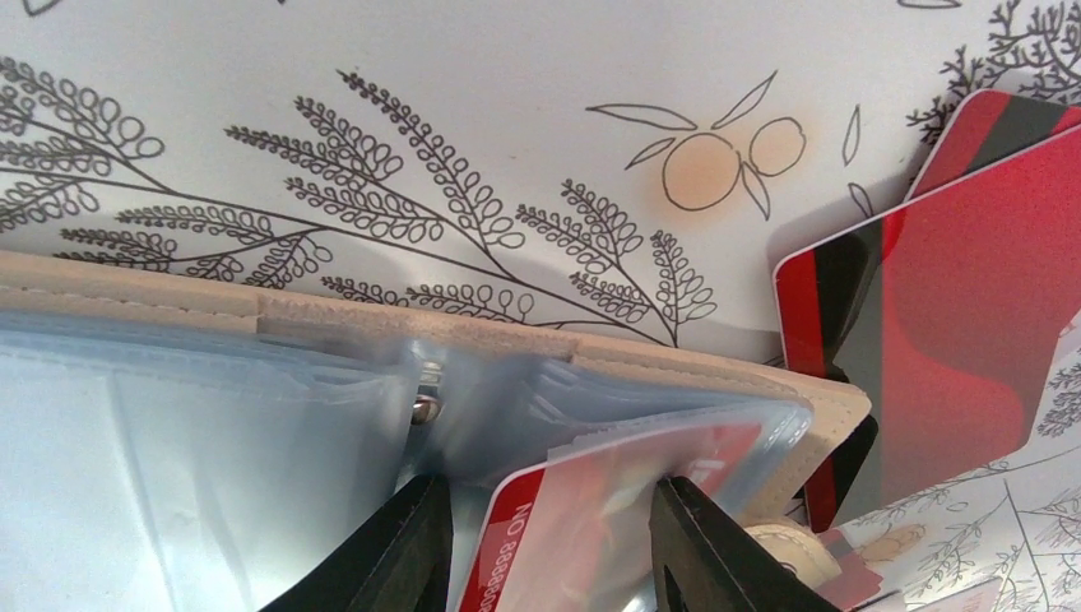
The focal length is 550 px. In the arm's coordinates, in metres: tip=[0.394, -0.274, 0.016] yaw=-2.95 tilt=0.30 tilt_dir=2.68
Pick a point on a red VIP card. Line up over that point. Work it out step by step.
Red VIP card: pixel (928, 302)
Going straight down, the gripper lands at: (553, 504)
Offset right in the picture ≈ 0.068 m
Offset up in the picture ≈ 0.026 m
Picture right, in the arm's axes = (cos(yaw), sin(yaw)) = (cos(-2.95), sin(-2.95)) = (-0.982, -0.190)
Picture up, in the arm's axes = (-sin(yaw), cos(yaw)) = (0.190, -0.982)
Move = offset right · picture right + offset up · picture up = 0.068 · (-0.982, -0.190) + 0.026 · (0.190, -0.982) = (-0.062, -0.038) m
Target = tip + move = (0.394, -0.274) + (-0.062, -0.038) = (0.332, -0.312) m
Distance to move = √((-0.062)² + (-0.038)²) = 0.073 m
Lined up already (within 0.02 m)? 0.073 ≥ 0.02, so no
